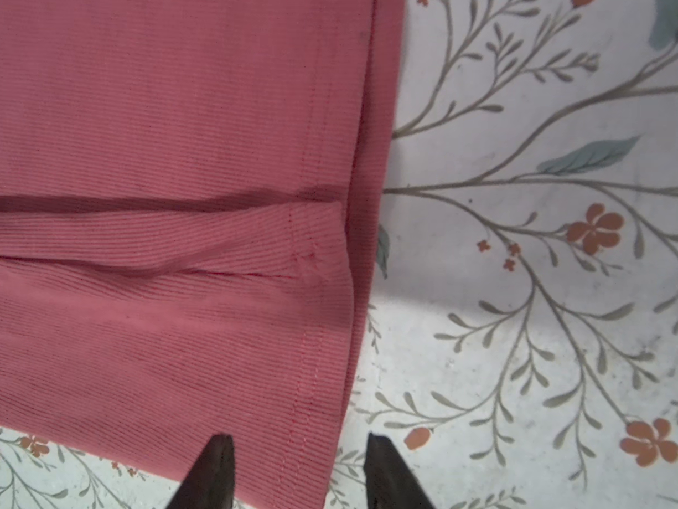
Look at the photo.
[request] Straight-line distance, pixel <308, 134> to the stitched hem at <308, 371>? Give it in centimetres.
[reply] Around 8.2cm, point to point.
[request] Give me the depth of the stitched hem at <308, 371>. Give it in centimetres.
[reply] 14.2cm from the camera.
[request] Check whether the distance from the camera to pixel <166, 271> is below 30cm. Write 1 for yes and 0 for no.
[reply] 1
